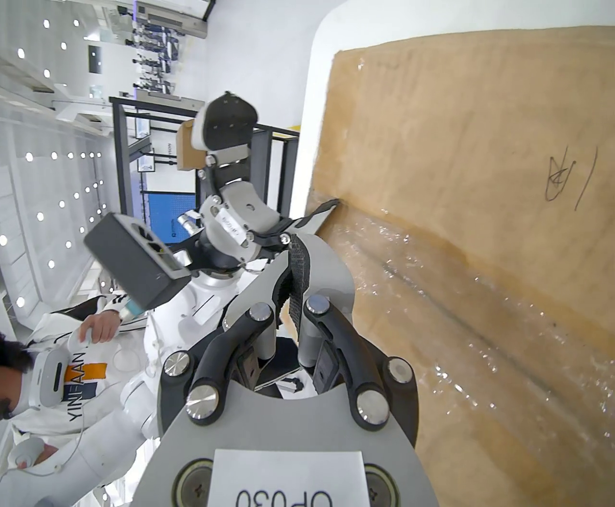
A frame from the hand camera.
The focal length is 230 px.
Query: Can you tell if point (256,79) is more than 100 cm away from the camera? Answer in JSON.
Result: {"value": true}
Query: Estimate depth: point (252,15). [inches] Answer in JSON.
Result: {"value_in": 83}
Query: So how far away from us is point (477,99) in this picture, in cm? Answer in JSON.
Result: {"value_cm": 21}
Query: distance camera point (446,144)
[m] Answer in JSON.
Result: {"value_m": 0.24}
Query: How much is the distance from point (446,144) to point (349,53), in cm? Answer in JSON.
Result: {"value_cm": 23}
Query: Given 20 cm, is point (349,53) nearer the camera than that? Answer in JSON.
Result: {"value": false}
